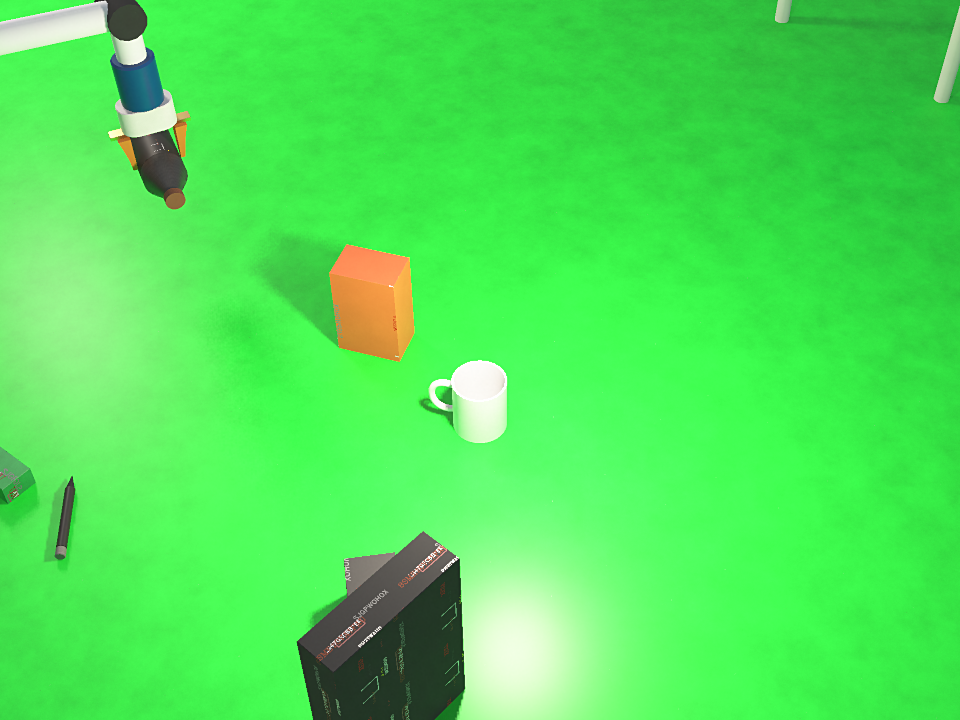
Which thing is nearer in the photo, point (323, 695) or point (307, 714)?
point (323, 695)

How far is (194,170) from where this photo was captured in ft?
7.685

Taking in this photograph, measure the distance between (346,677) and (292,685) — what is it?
0.993ft

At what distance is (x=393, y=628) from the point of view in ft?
4.516

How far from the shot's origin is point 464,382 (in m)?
1.901

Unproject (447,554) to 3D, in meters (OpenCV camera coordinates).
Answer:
(-0.035, 0.211, 1.419)

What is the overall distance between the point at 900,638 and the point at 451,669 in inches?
22.78

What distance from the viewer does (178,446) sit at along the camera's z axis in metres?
1.896

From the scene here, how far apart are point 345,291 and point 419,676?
2.141ft

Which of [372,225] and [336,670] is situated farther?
[372,225]

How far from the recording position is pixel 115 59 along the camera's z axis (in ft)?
6.090

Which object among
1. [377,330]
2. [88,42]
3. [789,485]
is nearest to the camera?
[789,485]

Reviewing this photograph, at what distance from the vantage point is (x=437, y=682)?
1.540 meters

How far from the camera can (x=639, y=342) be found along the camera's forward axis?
203.0cm

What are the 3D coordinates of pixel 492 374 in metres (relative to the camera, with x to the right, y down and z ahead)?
(0.018, 0.021, 1.892)

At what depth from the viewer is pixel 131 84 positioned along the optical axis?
1.858m

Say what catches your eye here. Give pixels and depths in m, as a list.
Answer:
- marker (65, 521): 1.788 m
- box (373, 302): 1.930 m

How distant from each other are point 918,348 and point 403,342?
2.602 ft
